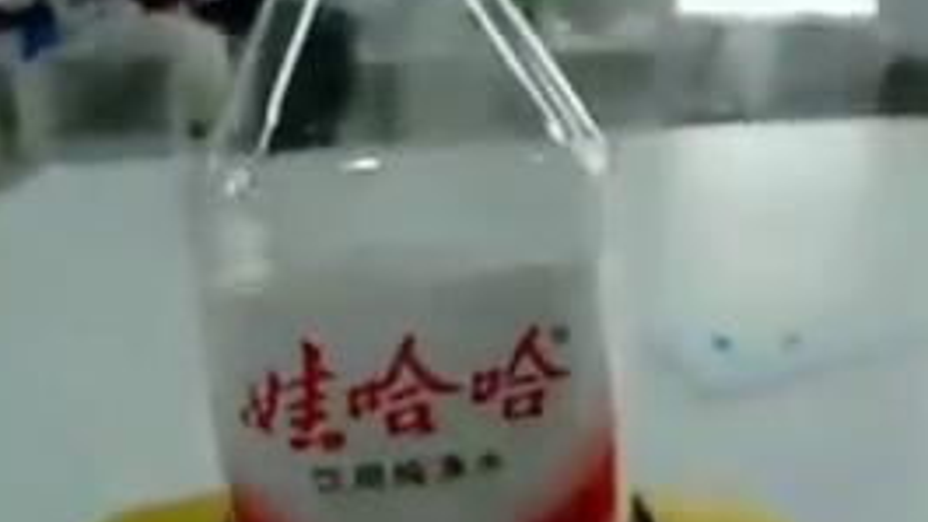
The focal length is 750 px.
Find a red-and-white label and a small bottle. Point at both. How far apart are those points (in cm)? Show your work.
Red-and-white label: pixel (414, 432), depth ≈ 7.5 cm
Small bottle: pixel (397, 211), depth ≈ 7.9 cm
Offset in the image plane ≈ 2.3 cm
Depth offset = 7.9 - 7.5 = 0.4 cm
Distance = √(offset in the image plane² + depth offset²) = √(2.3² + 0.4²) = 2.3 cm
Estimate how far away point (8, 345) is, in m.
0.321
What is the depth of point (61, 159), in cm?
212.6
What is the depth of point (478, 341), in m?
0.075
